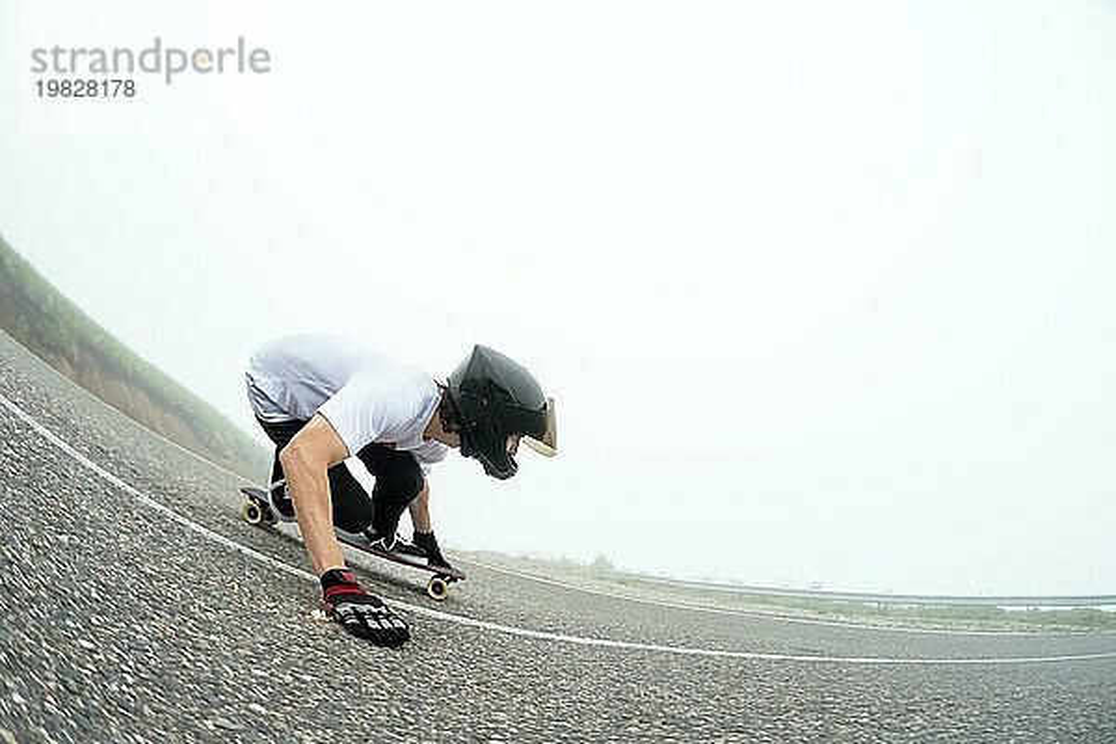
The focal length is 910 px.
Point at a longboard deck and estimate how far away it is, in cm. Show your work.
Pixel: (363, 542)
Opposite edges: (240, 491), (464, 579)
Span in pixels = sqrt((464 - 240)^2 + (579 - 491)^2) = 241 px
Real span: about 66.6 cm
Distance = focal length * real span / span in pixels = 910 * 66.6 / 241 = 251.5 cm
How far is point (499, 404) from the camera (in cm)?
214.7
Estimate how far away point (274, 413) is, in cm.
266.3
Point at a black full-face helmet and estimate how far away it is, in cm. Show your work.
Pixel: (499, 411)
Opposite edges: (473, 348), (518, 467)
Span in pixels = sqrt((518 - 473)^2 + (467 - 348)^2) = 127 px
Real span: about 30.1 cm
Distance = focal length * real span / span in pixels = 910 * 30.1 / 127 = 215.7 cm
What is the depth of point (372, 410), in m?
2.093
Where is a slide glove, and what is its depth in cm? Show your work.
Pixel: (361, 611)
Opposite edges: (322, 577), (402, 644)
Span in pixels = sqrt((402 - 322)^2 + (644 - 577)^2) = 104 px
Real span: about 20.0 cm
Distance = focal length * real span / span in pixels = 910 * 20.0 / 104 = 175.0 cm
